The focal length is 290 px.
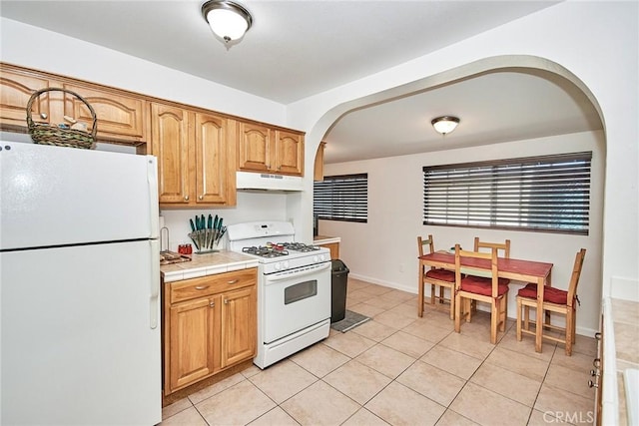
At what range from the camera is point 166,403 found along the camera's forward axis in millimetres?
2010

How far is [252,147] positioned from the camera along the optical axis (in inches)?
107

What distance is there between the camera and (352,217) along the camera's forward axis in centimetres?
589

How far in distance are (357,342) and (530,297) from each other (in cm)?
189

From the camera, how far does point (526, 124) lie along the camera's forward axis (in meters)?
3.13

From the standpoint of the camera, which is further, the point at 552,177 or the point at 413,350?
the point at 552,177

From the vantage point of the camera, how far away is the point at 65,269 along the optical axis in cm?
147

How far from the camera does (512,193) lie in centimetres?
390

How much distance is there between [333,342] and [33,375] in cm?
225

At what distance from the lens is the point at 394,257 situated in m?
5.14

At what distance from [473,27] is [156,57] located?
2.30m

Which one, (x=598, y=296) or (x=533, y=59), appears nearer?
(x=533, y=59)

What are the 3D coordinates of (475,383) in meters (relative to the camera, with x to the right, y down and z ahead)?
(1.25, 1.37, 2.33)

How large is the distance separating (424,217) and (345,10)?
369 centimetres

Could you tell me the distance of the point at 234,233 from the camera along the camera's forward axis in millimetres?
2832

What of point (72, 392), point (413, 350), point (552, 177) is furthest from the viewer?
point (552, 177)

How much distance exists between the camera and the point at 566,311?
9.34ft

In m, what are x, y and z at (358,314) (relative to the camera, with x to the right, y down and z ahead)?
(0.52, 1.34, 3.80)

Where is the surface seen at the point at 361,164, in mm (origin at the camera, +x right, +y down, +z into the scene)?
(829, -956, 5664)

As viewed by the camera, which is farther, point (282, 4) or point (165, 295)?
point (165, 295)

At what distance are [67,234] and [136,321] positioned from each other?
0.60 m

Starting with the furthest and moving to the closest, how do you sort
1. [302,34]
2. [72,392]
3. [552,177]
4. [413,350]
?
[552,177] → [413,350] → [302,34] → [72,392]

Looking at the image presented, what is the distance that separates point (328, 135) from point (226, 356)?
2.84 meters
